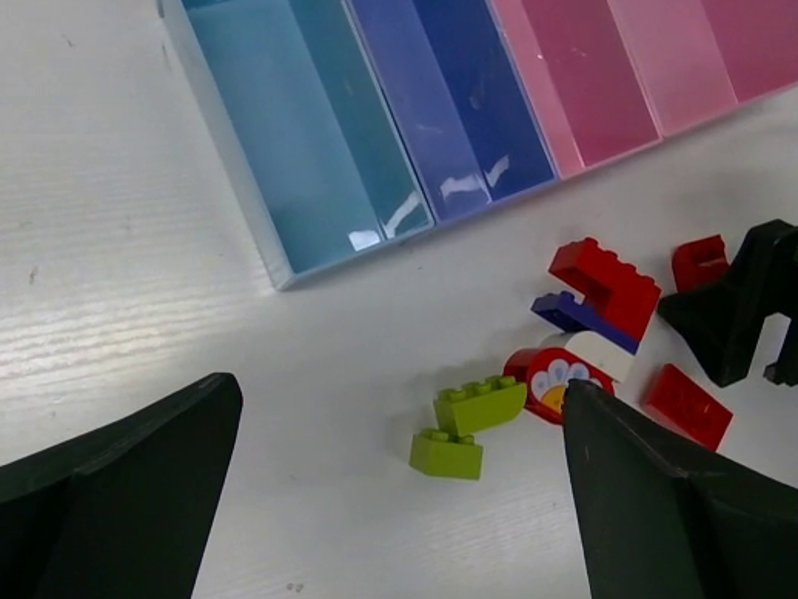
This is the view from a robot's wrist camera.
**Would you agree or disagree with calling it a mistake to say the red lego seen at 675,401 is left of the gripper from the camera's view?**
Agree

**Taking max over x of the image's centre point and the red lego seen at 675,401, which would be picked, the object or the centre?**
The object

